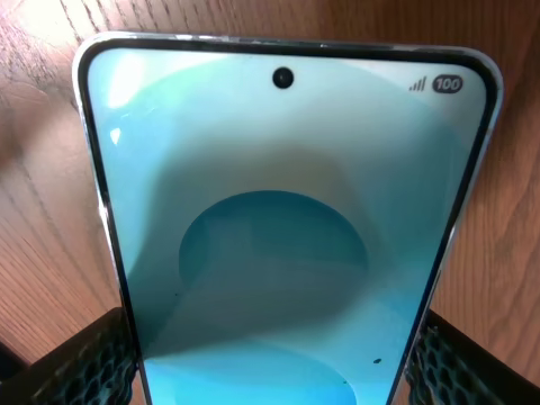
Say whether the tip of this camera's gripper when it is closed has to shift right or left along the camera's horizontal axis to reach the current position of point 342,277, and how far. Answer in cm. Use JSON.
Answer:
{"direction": "right", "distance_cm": 1.8}

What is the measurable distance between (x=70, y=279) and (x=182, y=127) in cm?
23.1

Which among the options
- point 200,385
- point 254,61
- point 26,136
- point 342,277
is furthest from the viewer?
point 26,136

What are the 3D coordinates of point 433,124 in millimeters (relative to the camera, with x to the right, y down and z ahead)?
(28, -13, 63)

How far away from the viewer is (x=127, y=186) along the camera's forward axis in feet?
0.237

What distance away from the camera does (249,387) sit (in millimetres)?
100

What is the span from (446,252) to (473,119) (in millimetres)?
29

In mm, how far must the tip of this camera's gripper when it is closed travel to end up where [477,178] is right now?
153

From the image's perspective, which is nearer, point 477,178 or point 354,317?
point 354,317

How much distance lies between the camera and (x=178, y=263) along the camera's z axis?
8.0 centimetres

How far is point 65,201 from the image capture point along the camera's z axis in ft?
0.690

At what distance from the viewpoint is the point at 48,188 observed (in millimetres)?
205

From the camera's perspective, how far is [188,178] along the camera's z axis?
0.071 m

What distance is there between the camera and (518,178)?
0.626ft

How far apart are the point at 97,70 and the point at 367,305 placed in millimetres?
72

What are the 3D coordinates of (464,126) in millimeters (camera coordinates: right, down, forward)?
(33, -13, 63)

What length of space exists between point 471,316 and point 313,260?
23.5cm

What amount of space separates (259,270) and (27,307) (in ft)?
0.884

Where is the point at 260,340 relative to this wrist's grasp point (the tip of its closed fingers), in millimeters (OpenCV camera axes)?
(0, 0, -5)

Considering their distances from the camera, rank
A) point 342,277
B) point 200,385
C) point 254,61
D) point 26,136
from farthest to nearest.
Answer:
point 26,136
point 200,385
point 342,277
point 254,61

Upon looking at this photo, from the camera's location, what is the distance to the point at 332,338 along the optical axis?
8.8 cm

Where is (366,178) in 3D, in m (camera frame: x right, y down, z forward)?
(0.018, -0.005, 0.069)

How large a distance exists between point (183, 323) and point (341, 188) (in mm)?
51

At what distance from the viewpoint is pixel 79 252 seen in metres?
0.235

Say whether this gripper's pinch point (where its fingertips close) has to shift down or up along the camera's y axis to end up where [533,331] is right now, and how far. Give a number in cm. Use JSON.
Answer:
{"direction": "down", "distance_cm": 6.0}

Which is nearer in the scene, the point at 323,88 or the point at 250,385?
the point at 323,88
